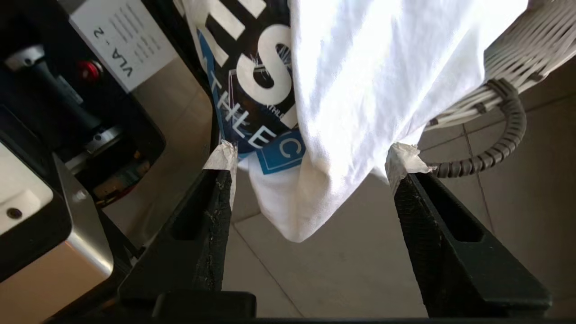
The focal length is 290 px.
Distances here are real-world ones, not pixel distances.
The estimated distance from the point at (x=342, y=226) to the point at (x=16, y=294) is 61.6 cm.
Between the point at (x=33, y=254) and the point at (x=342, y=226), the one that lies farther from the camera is the point at (x=342, y=226).
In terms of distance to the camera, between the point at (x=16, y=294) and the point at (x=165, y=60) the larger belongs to the point at (x=165, y=60).
